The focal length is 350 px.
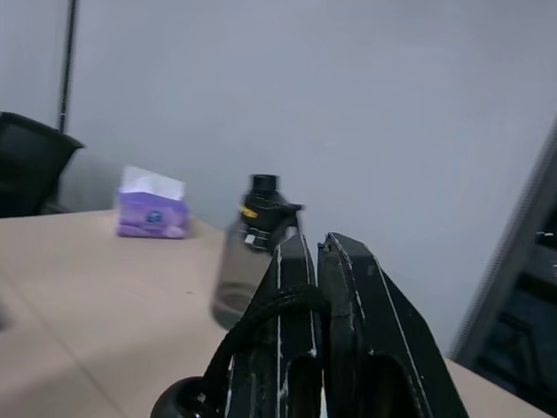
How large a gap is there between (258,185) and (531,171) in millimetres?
521

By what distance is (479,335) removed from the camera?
687mm

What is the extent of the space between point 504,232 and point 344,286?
722 millimetres

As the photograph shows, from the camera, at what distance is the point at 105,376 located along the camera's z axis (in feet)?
1.07

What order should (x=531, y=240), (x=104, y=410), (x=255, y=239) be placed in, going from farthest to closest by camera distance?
(x=531, y=240), (x=255, y=239), (x=104, y=410)

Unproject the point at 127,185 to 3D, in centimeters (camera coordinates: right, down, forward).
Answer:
(-28.8, -4.4, 65.9)

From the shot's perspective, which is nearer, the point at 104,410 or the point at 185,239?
the point at 104,410

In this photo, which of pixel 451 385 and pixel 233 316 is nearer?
pixel 451 385

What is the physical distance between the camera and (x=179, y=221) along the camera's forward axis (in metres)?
0.65

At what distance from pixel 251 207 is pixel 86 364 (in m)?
0.23

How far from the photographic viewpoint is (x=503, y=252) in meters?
0.66

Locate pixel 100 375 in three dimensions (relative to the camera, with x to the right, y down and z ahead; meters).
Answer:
(-0.169, 0.159, 0.325)

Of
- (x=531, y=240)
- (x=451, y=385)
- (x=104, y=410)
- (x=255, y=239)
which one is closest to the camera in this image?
(x=451, y=385)

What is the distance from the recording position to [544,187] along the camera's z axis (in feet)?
2.01

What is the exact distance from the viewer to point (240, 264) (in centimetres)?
42.7

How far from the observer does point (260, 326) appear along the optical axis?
6.2cm

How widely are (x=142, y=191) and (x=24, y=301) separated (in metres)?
0.31

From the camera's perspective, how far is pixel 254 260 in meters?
0.42

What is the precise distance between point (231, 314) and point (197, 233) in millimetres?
310

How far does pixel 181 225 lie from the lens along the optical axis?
0.66 metres

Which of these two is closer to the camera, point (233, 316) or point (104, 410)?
point (104, 410)

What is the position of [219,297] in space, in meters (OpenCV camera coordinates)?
(-0.075, 0.114, 0.445)

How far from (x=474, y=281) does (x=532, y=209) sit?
0.17 metres
